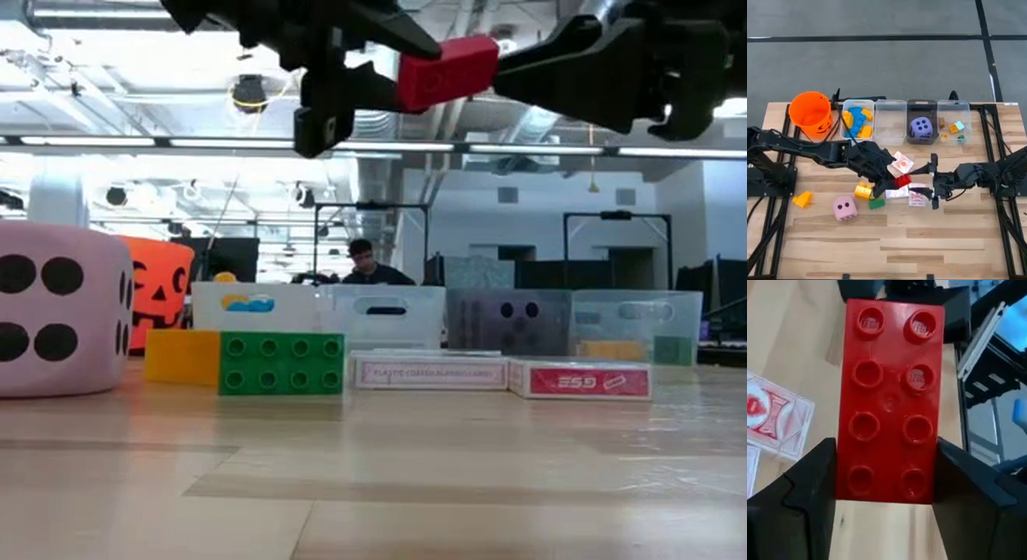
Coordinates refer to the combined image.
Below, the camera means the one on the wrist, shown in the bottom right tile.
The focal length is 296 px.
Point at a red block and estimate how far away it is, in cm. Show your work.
Position in the image: (890, 401)
Opposite edges: (883, 501), (896, 302)
Span in pixels = √((896 − 883)² + (501 − 302)²) = 199 px
Actual span ≈ 6.3 cm
Distance = focal length × actual span / span in pixels = 296 × 6.3 / 199 = 9.4 cm
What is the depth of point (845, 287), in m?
0.10
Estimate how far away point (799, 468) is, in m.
0.08
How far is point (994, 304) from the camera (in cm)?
51.7
